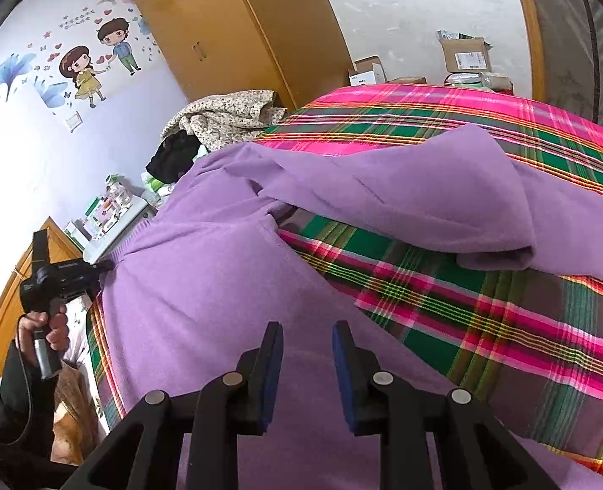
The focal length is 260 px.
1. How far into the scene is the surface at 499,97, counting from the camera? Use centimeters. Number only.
31.4
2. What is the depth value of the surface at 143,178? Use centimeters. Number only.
121.0
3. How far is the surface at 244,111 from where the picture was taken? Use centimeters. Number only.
81.0
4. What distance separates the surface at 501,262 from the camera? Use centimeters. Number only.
13.8
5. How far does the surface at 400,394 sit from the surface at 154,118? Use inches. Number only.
66.8
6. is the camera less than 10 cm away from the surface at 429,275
No
